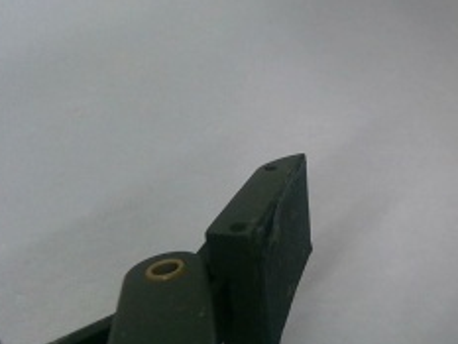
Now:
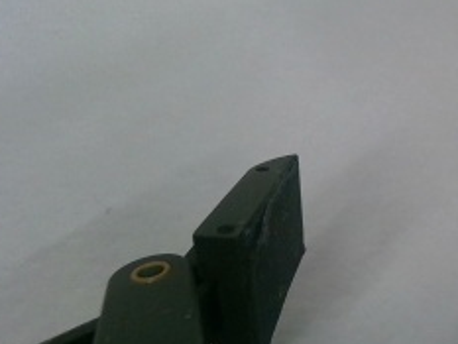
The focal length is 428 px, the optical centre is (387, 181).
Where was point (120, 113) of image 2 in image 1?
[143, 195]
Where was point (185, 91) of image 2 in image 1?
[207, 167]
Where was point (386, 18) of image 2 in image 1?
[406, 74]
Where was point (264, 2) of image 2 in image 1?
[284, 63]
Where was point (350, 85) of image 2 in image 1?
[372, 151]
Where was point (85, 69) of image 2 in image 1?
[106, 149]
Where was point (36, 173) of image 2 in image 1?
[61, 268]
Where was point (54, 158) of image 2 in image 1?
[78, 249]
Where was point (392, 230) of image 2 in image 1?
[415, 308]
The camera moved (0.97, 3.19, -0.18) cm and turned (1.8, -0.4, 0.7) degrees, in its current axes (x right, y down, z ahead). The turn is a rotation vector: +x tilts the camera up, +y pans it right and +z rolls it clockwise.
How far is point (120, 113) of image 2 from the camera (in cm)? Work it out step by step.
Match in image 1: (143, 195)
Lens distortion: small
Corrected for the turn = (143, 195) rotated by (-1.8, 0.4, -0.7) degrees = (147, 211)
Disparity in y = 211 − 113 = 98 px
Pixels from centre = 211 − 181 = 30 px
Depth = (focal length × move down − pixels from centre × move ahead) / disparity = (428 × 3.19 − 30 × (-0.18)) / 98 = (1365.32 − (-5.4)) / 98 = 1370.72 / 98 = 14.0 cm
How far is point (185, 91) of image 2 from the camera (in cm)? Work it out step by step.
Match in image 1: (207, 167)
Lens distortion: small
Corrected for the turn = (207, 167) rotated by (-1.8, 0.4, -0.7) degrees = (211, 183)
Disparity in y = 183 − 91 = 92 px
Pixels from centre = 183 − 181 = 2 px
Depth = (focal length × move down − pixels from centre × move ahead) / disparity = (428 × 3.19 − 2 × (-0.18)) / 92 = (1365.32 − (-0.36)) / 92 = 1365.68 / 92 = 14.8 cm
